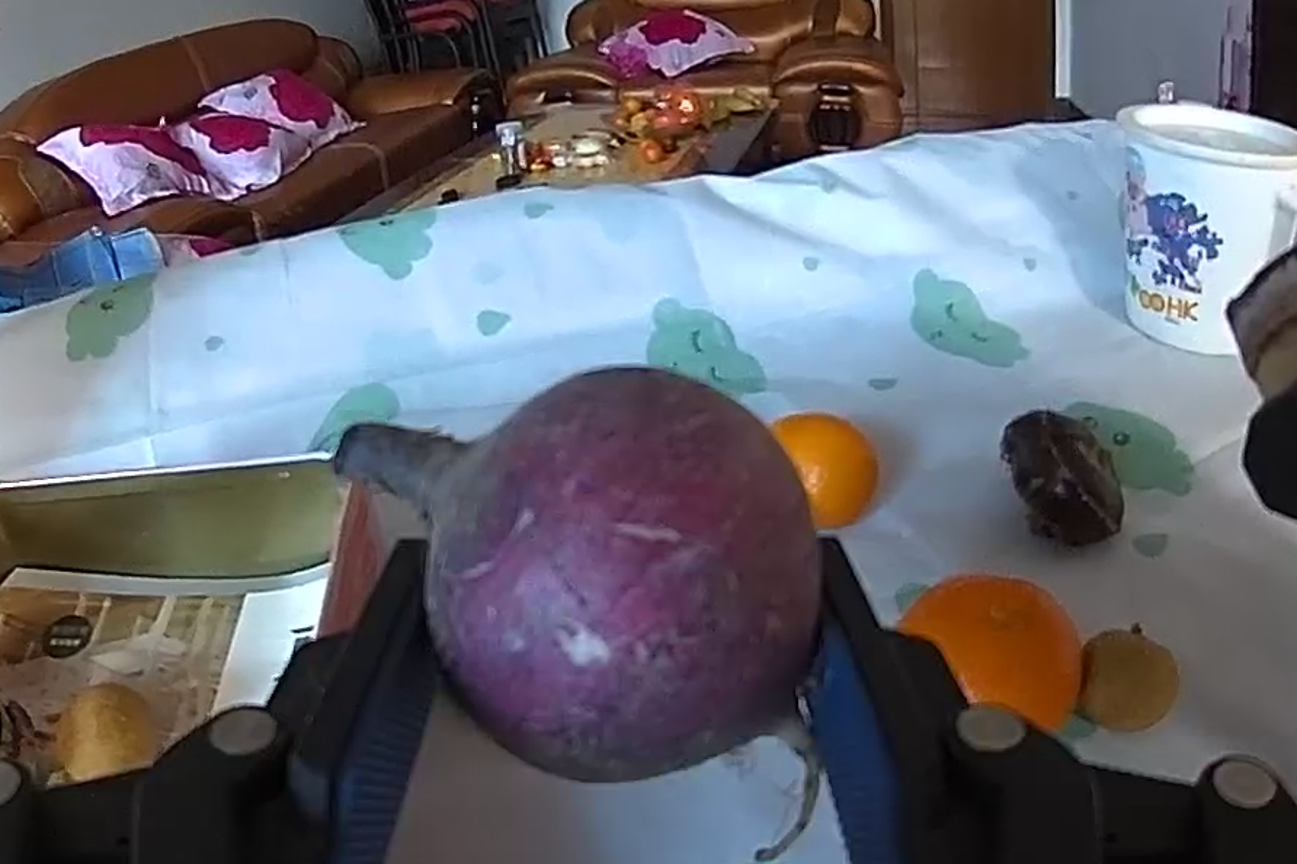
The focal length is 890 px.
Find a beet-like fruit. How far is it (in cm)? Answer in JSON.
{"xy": [621, 597], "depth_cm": 8.2}
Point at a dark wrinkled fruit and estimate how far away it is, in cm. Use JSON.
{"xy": [1065, 479], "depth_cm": 22.9}
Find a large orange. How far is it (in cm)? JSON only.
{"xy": [1008, 643], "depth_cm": 17.2}
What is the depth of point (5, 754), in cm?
15.5
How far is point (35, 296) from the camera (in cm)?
117.9
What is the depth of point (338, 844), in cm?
6.7
